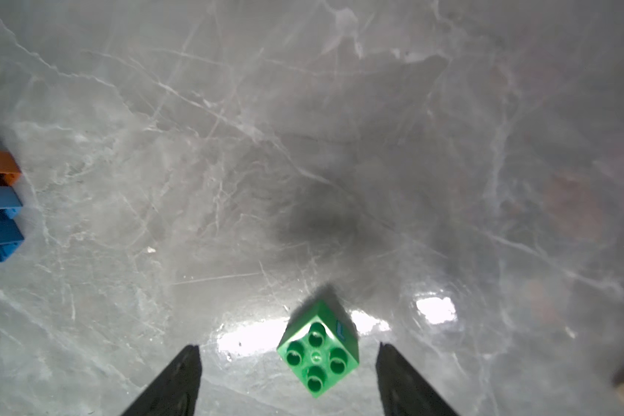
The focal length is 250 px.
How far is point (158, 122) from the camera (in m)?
0.163
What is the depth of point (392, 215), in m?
0.133
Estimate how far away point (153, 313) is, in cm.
17.6
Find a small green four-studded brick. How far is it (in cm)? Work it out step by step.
Position in the image: (318, 348)
Opposite edges: (292, 370), (346, 326)
Size in pixels = sqrt((346 - 292)**2 + (370 - 326)**2) = 70 px
Actual size ~ 3.6 cm
Depth = focal length * actual size / size in pixels = 250 * 3.6 / 70 = 12.9 cm
